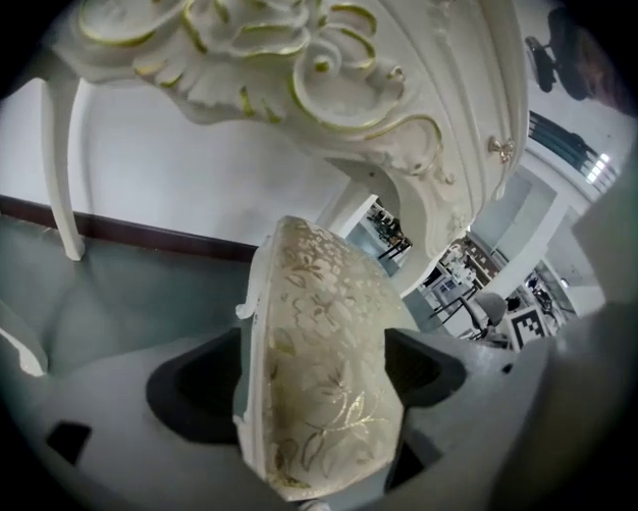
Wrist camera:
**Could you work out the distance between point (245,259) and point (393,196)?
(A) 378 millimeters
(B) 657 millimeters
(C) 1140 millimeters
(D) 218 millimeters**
B

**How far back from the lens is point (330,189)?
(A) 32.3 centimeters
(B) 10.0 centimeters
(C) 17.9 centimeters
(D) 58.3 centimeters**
D

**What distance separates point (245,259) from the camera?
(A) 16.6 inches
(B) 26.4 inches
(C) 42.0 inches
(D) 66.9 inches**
B

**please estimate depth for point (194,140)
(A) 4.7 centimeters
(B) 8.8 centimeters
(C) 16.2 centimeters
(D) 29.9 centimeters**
D

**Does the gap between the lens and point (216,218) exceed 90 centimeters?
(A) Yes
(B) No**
B

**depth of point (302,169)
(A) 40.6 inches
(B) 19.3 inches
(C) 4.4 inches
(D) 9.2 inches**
B

